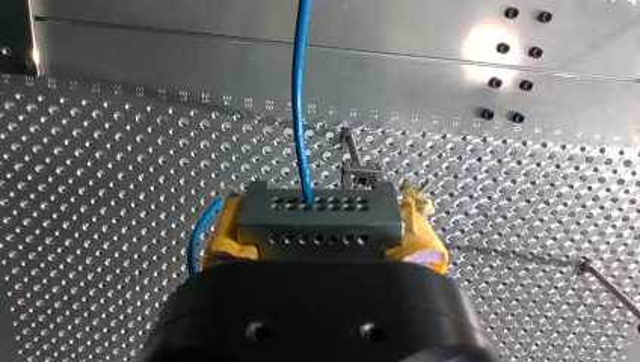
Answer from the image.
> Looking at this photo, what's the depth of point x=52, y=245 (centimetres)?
around 48.2 cm
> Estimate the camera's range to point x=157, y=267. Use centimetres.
around 49.4 cm
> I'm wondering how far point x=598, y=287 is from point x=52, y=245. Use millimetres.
around 601 mm
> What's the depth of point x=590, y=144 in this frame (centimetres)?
around 45.3 cm
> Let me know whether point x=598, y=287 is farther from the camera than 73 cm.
no
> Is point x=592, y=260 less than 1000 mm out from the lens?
yes
